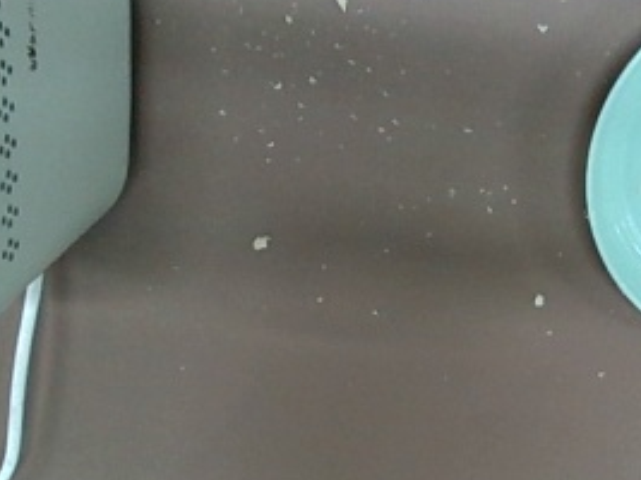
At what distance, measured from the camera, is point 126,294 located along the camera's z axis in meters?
0.529

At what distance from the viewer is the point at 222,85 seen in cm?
47.6

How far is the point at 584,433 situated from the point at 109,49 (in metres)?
0.328

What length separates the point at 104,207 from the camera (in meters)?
0.478

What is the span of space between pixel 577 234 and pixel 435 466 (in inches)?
6.53

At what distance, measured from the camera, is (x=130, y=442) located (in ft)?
1.856

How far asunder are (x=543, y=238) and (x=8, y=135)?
0.882ft

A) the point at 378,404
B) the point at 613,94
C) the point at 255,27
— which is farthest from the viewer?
the point at 378,404

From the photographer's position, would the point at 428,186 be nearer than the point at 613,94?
No

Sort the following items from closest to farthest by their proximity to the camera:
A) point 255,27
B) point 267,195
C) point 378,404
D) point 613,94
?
1. point 613,94
2. point 255,27
3. point 267,195
4. point 378,404

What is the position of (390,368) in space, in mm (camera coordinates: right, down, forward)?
(40, 72, 525)

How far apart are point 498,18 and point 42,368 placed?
320 millimetres

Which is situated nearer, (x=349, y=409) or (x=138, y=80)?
(x=138, y=80)

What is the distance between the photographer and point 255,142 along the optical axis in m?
0.485

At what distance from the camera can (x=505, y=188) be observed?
0.476 m

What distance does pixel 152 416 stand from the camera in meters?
0.557

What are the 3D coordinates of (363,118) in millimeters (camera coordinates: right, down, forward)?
(23, -61, 472)

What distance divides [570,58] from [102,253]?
10.53 inches

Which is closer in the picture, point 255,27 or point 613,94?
point 613,94

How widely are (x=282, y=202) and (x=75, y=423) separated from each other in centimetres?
18.6

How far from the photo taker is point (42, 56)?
14.12 inches

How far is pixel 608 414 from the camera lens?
51.8 centimetres

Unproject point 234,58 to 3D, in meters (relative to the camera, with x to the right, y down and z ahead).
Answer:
(-0.042, -0.090, 0.470)
